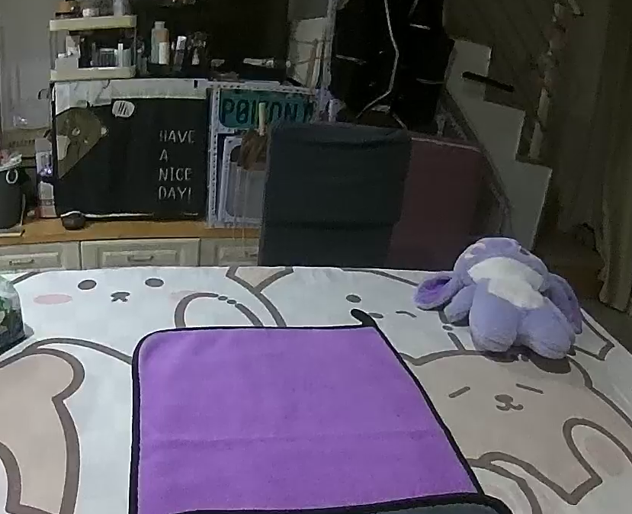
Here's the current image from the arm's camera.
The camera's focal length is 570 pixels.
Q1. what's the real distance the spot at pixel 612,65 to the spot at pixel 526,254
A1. Around 276.4 centimetres, point to point.

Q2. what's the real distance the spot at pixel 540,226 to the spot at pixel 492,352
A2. Around 259.7 centimetres, point to point.

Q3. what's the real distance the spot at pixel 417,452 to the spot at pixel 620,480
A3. Around 23.9 centimetres, point to point.

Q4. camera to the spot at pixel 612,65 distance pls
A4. That's 285.6 centimetres.

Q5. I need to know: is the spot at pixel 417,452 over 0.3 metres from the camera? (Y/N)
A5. Y

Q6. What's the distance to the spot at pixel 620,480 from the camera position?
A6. It's about 50.9 centimetres away.

